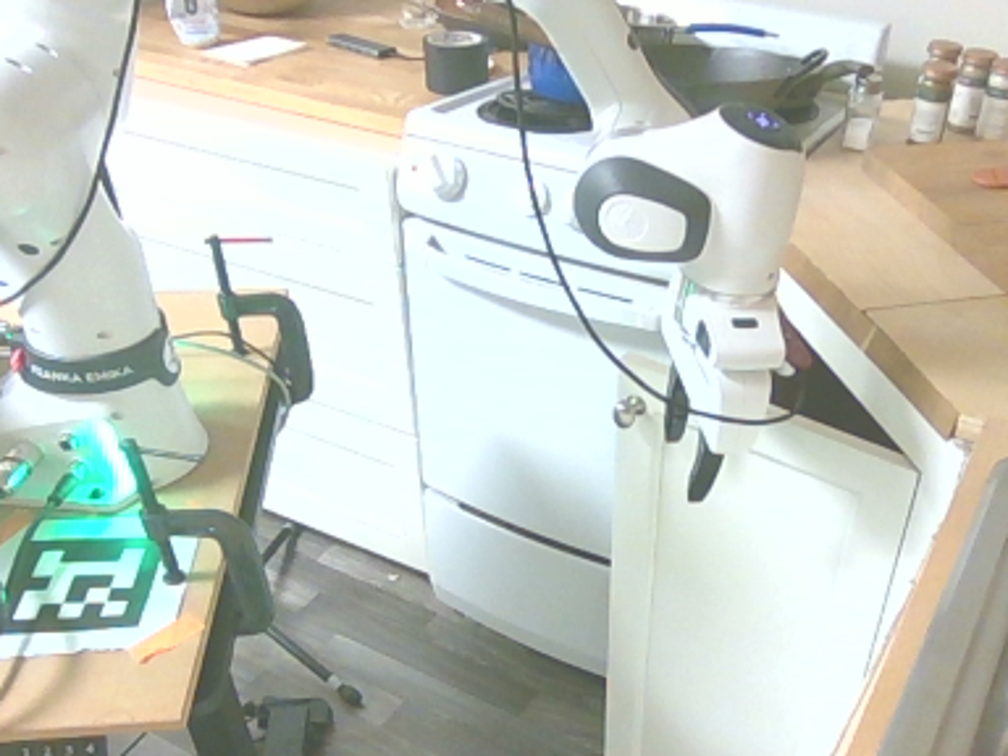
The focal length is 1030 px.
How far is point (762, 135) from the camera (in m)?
0.766
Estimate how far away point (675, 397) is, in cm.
100.3
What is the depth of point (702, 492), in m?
0.969
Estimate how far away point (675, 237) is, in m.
0.799
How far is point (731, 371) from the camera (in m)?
0.840
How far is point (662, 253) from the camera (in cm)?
80.7
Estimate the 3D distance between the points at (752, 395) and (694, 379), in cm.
8.5
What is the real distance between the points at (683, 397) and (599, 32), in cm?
33.9
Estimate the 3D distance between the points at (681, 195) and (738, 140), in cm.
5.8
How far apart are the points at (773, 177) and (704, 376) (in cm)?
18.3
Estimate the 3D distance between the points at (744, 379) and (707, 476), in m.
0.138
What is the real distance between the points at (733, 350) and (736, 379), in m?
0.026
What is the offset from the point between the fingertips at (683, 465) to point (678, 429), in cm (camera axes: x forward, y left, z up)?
1.9, 0.4, 3.7
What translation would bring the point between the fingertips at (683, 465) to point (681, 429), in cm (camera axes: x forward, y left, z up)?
2.0, 0.1, 3.7
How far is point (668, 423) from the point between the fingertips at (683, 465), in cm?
4.6
